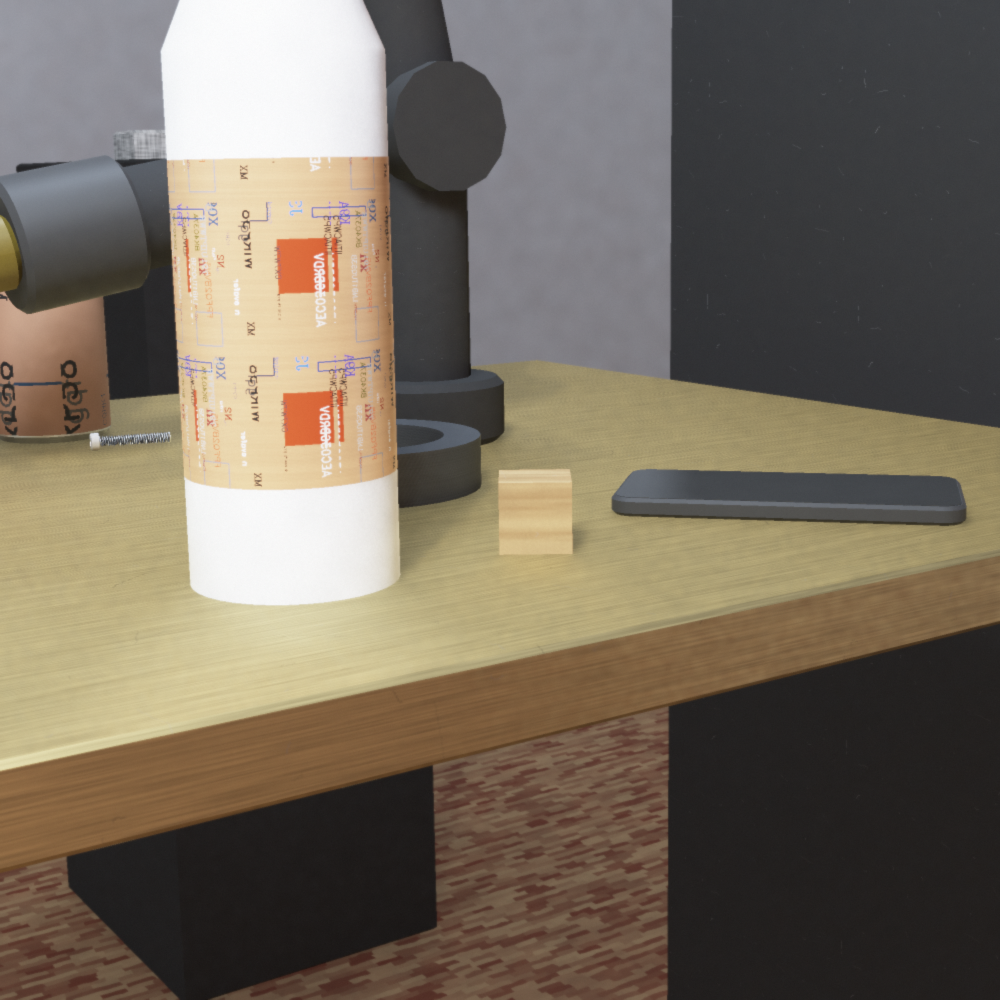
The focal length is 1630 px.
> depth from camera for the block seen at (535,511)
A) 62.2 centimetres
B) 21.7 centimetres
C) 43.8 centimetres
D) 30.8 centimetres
A) 62.2 centimetres
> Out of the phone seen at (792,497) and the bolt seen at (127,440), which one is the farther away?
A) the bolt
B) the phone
A) the bolt
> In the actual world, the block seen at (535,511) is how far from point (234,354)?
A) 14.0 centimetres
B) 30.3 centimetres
A) 14.0 centimetres
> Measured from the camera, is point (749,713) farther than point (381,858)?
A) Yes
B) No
B) No
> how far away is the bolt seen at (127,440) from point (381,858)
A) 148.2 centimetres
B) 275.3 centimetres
A) 148.2 centimetres
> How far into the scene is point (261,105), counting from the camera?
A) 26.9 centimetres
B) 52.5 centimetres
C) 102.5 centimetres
B) 52.5 centimetres
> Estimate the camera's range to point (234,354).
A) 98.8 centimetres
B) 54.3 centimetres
B) 54.3 centimetres
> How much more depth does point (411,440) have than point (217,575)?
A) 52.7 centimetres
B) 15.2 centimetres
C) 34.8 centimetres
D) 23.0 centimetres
D) 23.0 centimetres
